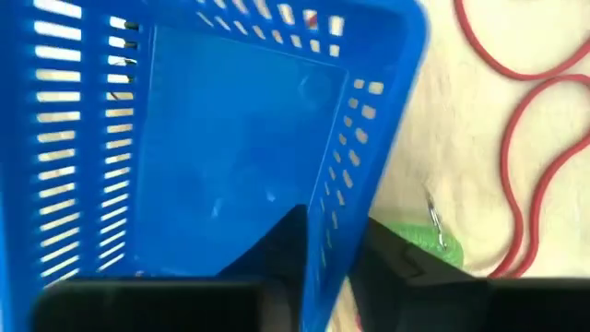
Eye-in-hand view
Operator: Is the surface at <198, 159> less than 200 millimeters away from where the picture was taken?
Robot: Yes.
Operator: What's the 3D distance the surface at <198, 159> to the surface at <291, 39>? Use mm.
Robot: 68 millimeters.
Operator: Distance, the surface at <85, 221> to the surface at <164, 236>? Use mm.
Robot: 39 millimeters.
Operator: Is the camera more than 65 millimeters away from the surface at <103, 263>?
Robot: Yes.
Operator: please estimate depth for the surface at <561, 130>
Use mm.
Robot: 113 millimeters.
